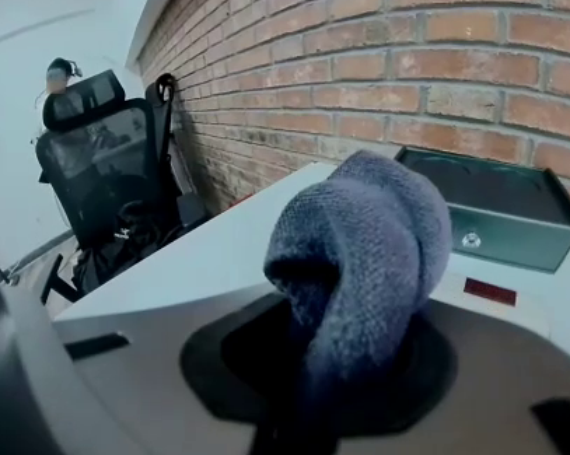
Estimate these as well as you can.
point x=517, y=217 camera range:
0.142 meters.
the dark metal box at x=486, y=203 distance from viewpoint:
0.171 meters.
camera range to point x=465, y=147:
0.246 meters.
point x=429, y=17 camera distance:
0.163 meters.
real distance point x=465, y=147 to the dark metal box at x=486, y=203:
0.142 meters.
